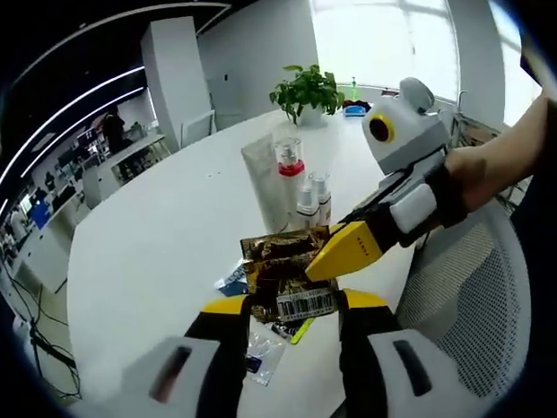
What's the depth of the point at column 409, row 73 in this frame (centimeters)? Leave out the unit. 130.4
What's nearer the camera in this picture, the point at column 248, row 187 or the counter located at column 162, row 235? counter located at column 162, row 235
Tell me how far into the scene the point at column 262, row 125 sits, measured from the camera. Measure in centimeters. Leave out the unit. 108.1
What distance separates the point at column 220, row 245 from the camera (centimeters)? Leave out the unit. 36.0
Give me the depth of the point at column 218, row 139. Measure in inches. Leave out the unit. 39.3
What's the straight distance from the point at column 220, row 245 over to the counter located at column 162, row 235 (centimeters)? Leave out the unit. 18.0
